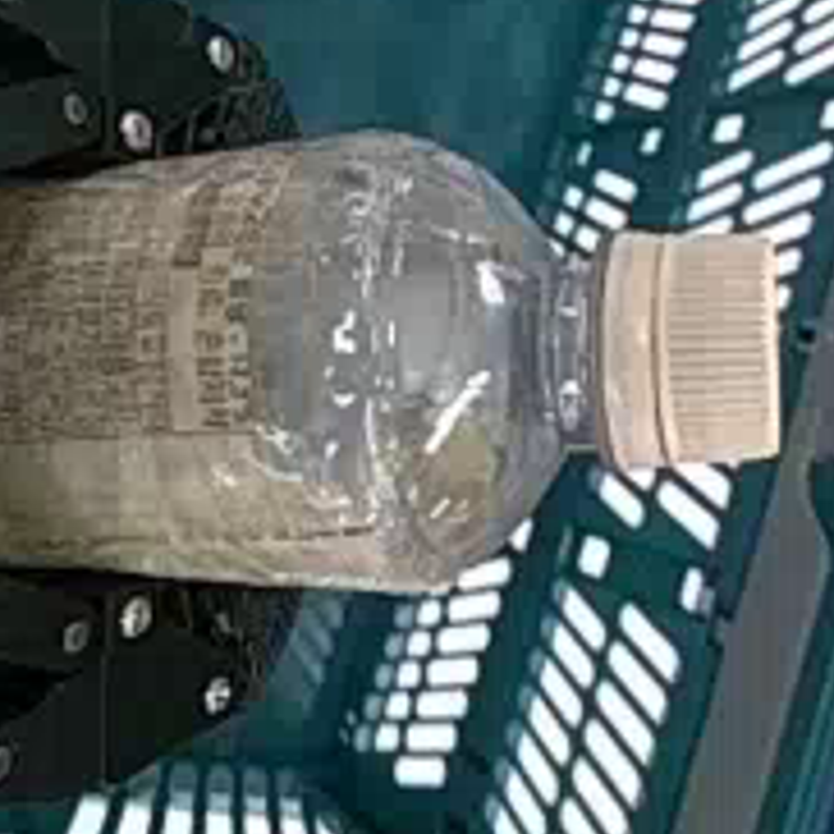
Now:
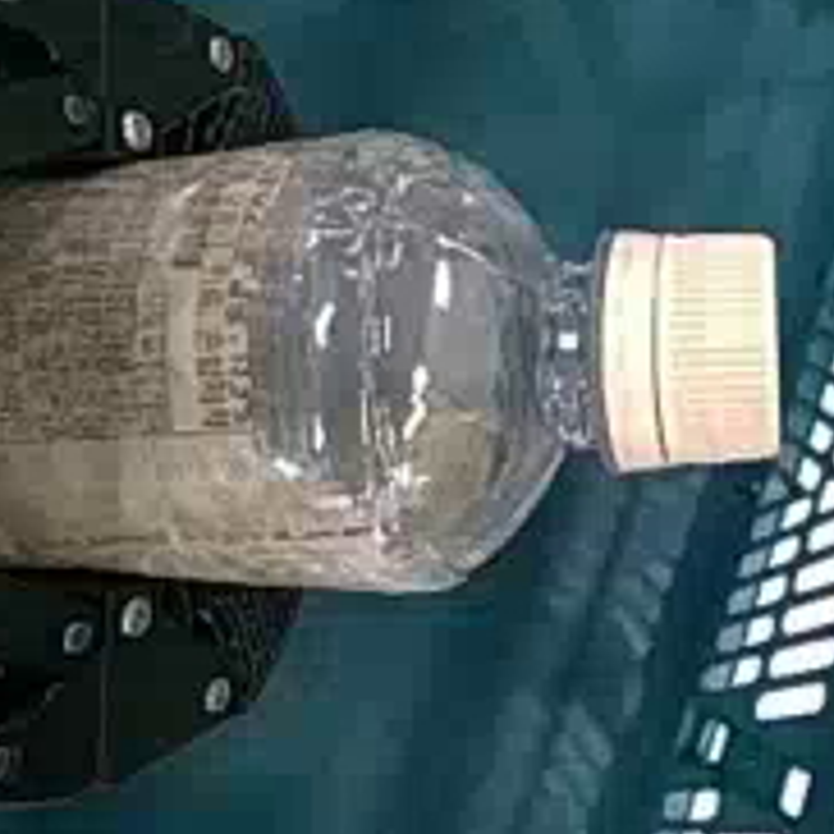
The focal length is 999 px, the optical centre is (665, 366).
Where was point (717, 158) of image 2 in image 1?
[468, 49]
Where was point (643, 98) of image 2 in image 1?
out of view
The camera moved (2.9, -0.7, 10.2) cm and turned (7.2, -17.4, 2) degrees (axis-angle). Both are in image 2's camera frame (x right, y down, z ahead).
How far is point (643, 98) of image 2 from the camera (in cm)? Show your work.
In image 1: out of view, so can't triangulate
Depth by eye ≈ 36.7 cm
